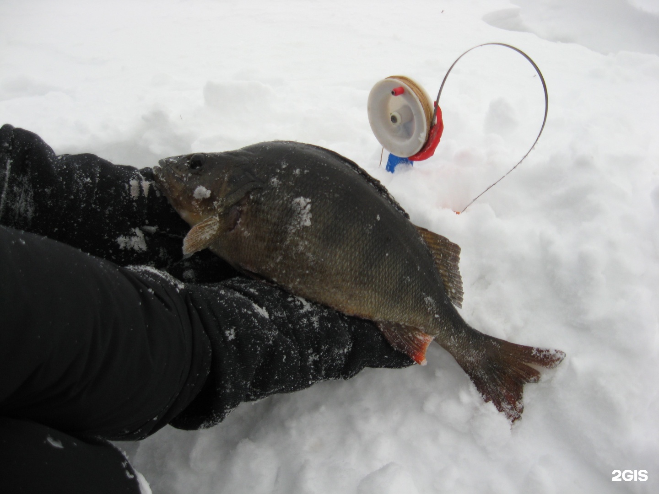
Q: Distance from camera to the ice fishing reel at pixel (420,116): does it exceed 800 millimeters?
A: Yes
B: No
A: B: No
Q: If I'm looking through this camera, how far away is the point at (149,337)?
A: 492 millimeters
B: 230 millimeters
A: B: 230 millimeters
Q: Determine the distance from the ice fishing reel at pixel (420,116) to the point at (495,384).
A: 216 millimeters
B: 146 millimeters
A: A: 216 millimeters
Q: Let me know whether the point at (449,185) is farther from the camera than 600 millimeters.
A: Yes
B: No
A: B: No
